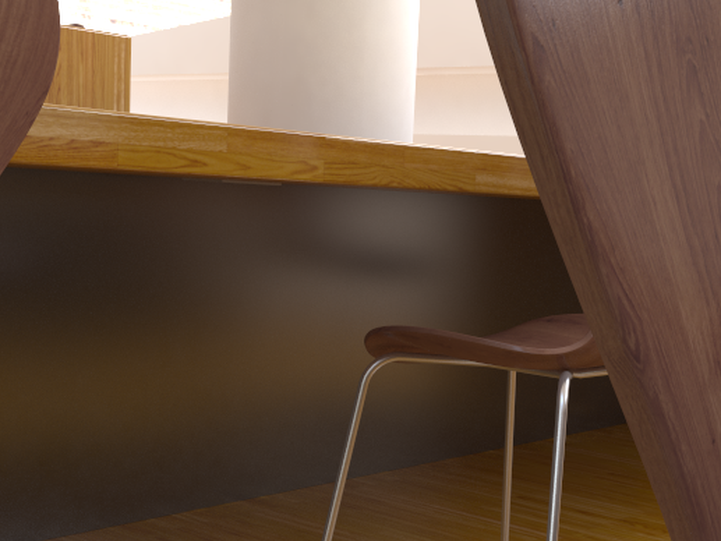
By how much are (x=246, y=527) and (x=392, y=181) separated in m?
0.87

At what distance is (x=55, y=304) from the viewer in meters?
1.90

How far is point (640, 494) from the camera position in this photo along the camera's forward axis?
2337 mm

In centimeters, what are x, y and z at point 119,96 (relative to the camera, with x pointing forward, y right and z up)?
(223, -41, 30)

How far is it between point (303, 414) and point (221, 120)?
4.01 m

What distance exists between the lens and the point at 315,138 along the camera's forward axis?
126 cm

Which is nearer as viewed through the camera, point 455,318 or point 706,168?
point 706,168

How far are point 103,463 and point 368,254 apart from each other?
0.67 metres

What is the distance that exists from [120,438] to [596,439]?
4.23 ft

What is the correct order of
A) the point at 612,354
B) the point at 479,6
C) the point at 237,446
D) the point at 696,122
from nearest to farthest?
the point at 479,6 → the point at 612,354 → the point at 696,122 → the point at 237,446

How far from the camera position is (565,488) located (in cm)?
236

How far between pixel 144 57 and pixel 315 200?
4124 mm

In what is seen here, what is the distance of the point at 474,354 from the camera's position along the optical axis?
1371 mm

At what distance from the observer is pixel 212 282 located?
2.11 meters

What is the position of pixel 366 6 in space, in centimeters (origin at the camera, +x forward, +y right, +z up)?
(273, 2, 57)

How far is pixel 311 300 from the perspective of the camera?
2279 mm

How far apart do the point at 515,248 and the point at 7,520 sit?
1276 mm

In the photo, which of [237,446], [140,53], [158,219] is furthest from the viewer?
[140,53]

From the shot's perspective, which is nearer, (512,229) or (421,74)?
(512,229)

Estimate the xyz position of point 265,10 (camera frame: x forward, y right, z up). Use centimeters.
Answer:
(275, -20, 56)

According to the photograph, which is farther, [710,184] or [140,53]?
[140,53]

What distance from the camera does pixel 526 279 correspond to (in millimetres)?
2750

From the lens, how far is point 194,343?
2.09m
